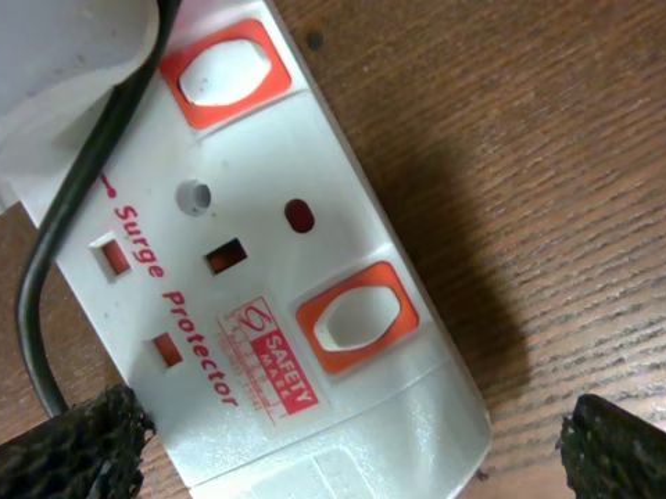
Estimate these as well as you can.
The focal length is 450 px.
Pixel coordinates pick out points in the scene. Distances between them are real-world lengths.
* **the point at (46,326) to the point at (235,377) straight line:** 3 inches
* **further back: the point at (46,326) or the point at (422,47):** The point at (46,326)
* **estimated 3D distance, the point at (493,88) to the point at (217,304):** 3 inches
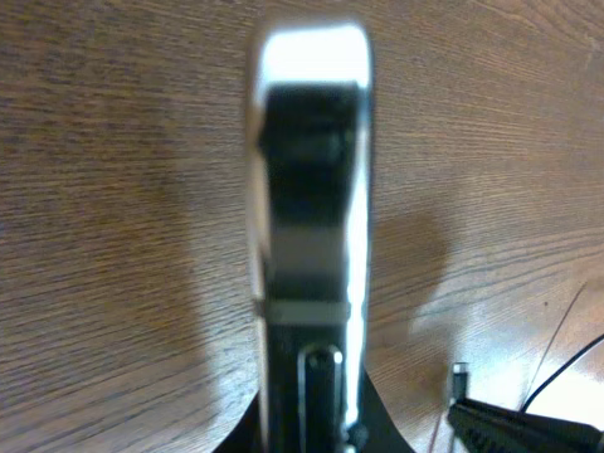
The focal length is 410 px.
* **the point at (492,246) to the point at (414,22) straight line:** 6 inches
* **further back: the point at (542,61) or the point at (247,259):** The point at (542,61)
* **estimated 3D distance, the point at (136,142) to the point at (111,373):** 3 inches
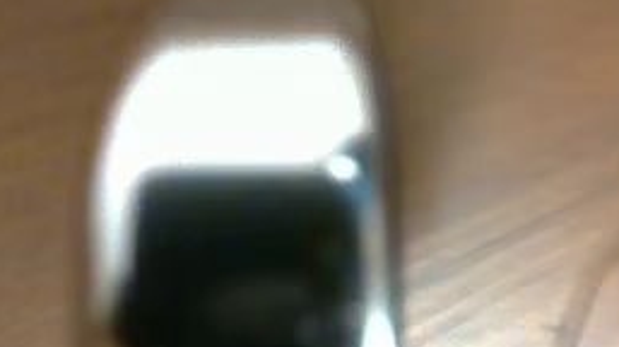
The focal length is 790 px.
* **the point at (210,80) to the point at (37,273) straight line:** 3 inches
* **estimated 3D distance, the point at (598,218) to the point at (201,49):** 8 inches
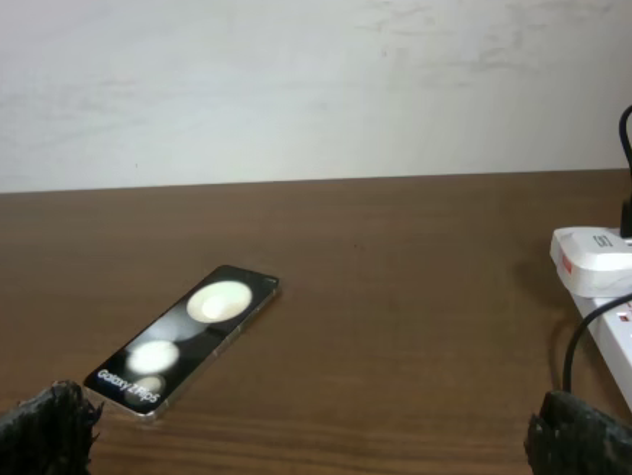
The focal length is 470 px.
* **the point at (314,271) to the point at (424,12) straight line:** 12 inches
* **estimated 3D distance, the point at (430,349) to the point at (182,229):** 13 inches
